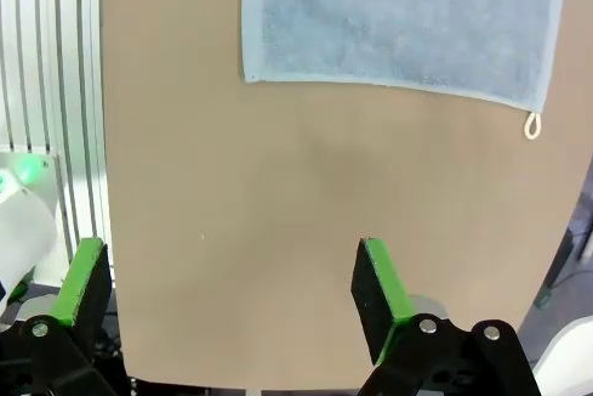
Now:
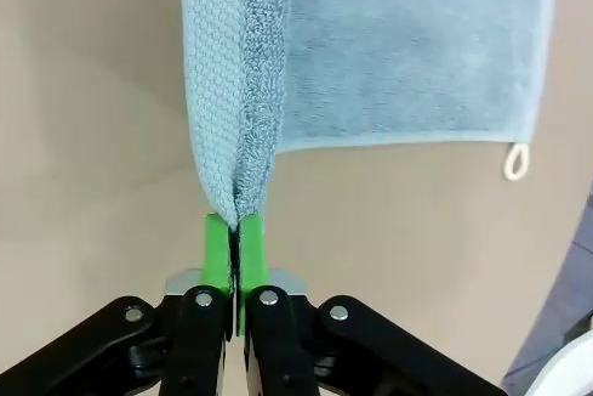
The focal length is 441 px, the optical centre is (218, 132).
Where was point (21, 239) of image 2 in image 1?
[209, 123]
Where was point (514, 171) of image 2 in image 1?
[531, 133]
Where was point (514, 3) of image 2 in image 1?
[533, 16]
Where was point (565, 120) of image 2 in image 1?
[569, 104]
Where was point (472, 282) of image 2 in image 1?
[497, 216]
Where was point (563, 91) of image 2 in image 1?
[567, 82]
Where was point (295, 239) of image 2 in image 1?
[384, 149]
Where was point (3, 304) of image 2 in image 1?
[176, 174]
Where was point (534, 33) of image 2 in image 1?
[546, 38]
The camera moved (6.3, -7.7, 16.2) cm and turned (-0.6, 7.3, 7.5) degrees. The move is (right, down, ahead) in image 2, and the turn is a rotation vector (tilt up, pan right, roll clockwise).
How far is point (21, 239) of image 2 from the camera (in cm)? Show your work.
Same point in image 1: (209, 123)
Lens distortion: too large to triangulate
Depth by eye ≈ 25.8 cm
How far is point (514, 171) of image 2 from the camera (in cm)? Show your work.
Same point in image 1: (531, 133)
Lens distortion: too large to triangulate
Depth by eye ≈ 28.8 cm
